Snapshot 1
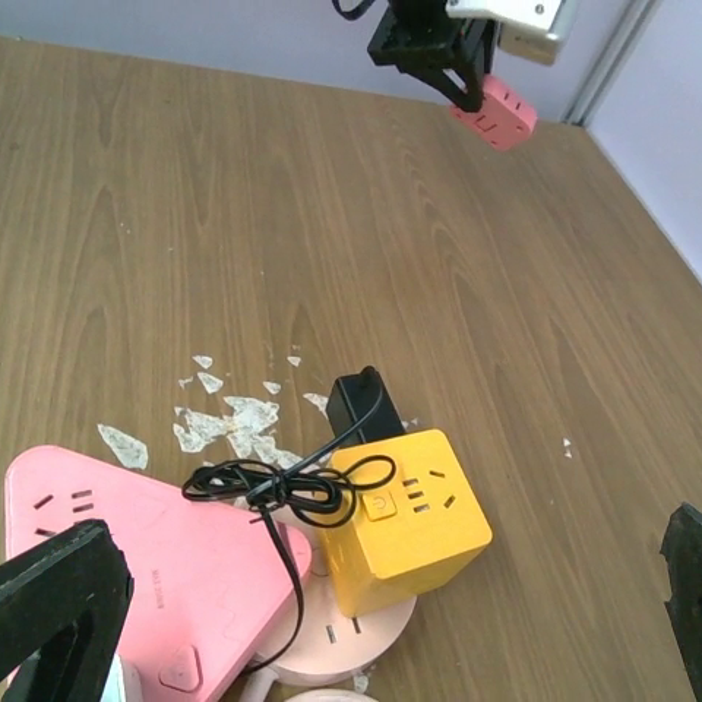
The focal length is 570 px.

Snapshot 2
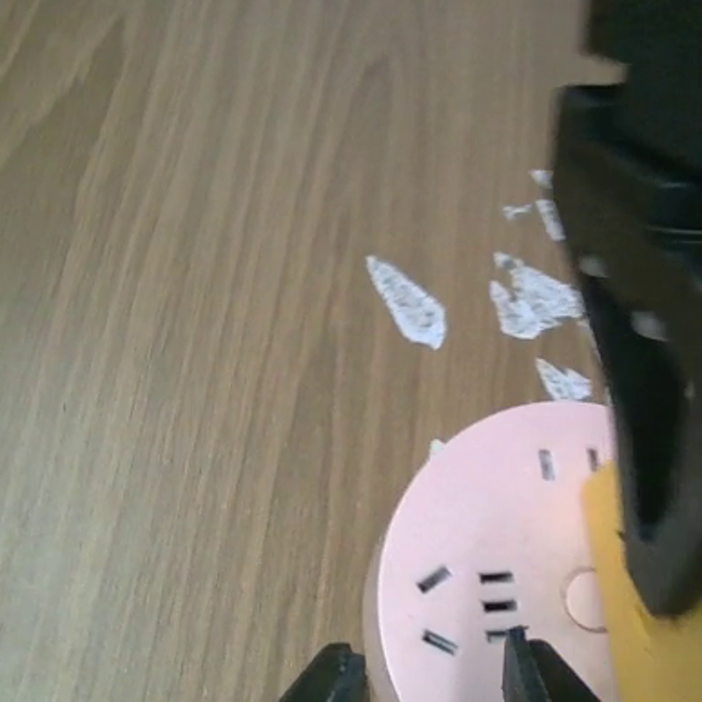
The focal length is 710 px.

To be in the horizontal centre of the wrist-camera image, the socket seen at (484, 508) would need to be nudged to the left.
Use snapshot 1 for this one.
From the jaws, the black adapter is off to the left as seen in the photo.
